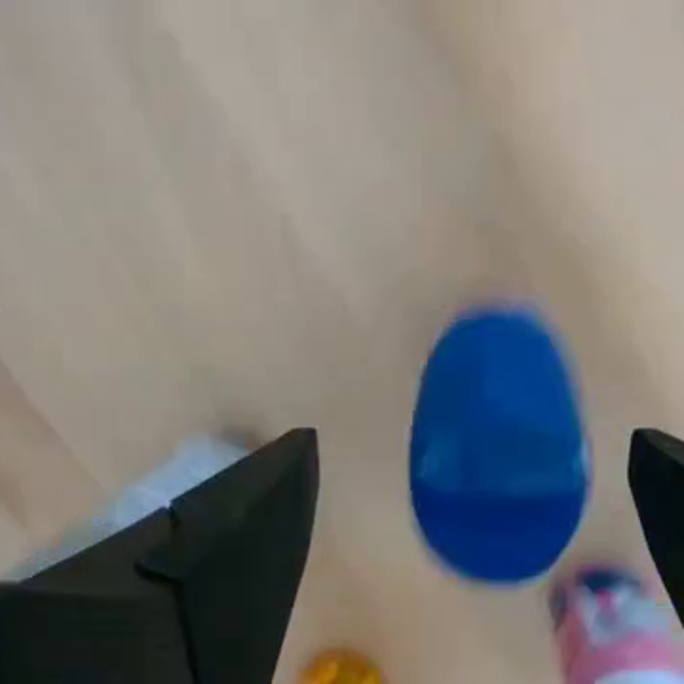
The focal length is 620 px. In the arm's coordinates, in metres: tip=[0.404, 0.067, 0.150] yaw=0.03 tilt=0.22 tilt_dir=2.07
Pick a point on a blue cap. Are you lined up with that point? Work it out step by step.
Blue cap: pixel (498, 466)
Going straight down, the gripper lands at: (485, 409)
Error right in the image ≈ 0.004 m
Error up in the image ≈ -0.011 m
Image right, in the arm's axes = (cos(yaw), sin(yaw)) = (cos(0.03), sin(0.03)) = (1.000, 0.030)
Image up, in the arm's axes = (-sin(yaw), cos(yaw)) = (-0.030, 1.000)
Move = error right · image right + error up · image up = 0.004 · (1.000, 0.030) + (-0.011) · (-0.030, 1.000) = (0.004, -0.011) m
Goal = tip + move = (0.404, 0.067) + (0.004, -0.011) = (0.408, 0.056) m
Length of the move = √(0.004² + (-0.011)²) = 0.012 m
Lined up (within 0.02 m)? 0.012 < 0.02, so yes
